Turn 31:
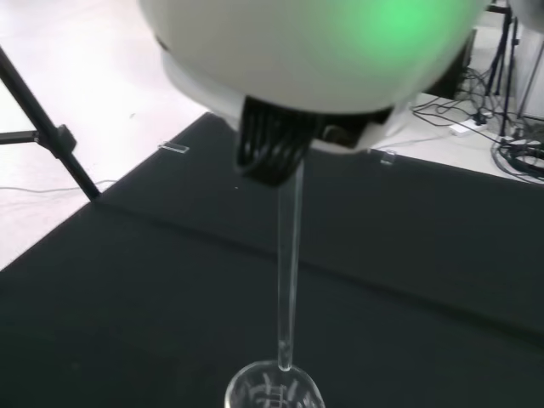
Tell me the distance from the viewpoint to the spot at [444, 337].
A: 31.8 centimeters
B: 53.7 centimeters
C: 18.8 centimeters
B

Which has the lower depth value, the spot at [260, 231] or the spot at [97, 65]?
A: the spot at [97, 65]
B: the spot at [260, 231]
B

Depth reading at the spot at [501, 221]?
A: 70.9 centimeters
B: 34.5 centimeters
A

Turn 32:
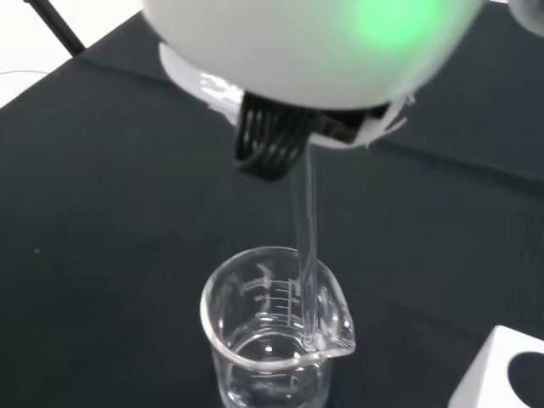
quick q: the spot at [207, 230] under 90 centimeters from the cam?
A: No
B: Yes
B

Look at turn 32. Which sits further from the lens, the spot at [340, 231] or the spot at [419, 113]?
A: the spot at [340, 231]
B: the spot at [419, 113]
B

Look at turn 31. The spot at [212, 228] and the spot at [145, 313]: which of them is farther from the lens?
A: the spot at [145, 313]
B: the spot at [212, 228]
B

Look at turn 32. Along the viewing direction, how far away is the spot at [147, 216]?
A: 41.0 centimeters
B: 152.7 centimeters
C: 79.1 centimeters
A

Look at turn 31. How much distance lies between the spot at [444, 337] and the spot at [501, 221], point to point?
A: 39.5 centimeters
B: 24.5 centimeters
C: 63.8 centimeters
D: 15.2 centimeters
B

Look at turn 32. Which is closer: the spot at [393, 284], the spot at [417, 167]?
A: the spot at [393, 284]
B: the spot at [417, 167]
A

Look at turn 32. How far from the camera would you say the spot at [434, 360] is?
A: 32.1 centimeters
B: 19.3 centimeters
A

